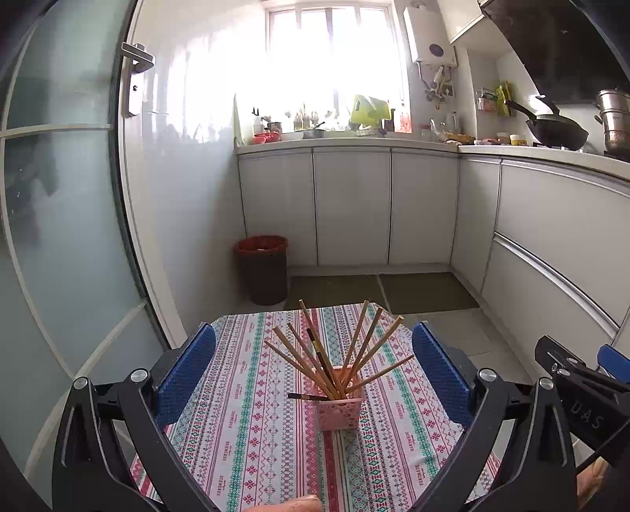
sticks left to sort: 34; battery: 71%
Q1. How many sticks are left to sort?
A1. 34 sticks

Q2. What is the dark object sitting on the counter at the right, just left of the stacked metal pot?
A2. A wok with a long handle

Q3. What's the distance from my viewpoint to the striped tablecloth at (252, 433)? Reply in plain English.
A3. Depth: 0.34 metres.

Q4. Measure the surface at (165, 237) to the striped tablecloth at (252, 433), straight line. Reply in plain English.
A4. Around 0.58 metres.

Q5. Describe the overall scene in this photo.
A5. A gripper with blue pads reaches over a table covered by a patterned cloth, where a pink basket holds a bunch of thin sticks. Behind it is a kitchen with pale cabinets, a long counter with cookware, and a bright window. A frosted door stands on the left and a dark bin sits on the floor.

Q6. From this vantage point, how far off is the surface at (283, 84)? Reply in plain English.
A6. Somewhere near 1.54 metres.

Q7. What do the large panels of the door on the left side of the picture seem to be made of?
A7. They seem to be made of frosted glass.

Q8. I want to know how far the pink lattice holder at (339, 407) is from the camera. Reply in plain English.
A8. I'd estimate 0.31 metres.

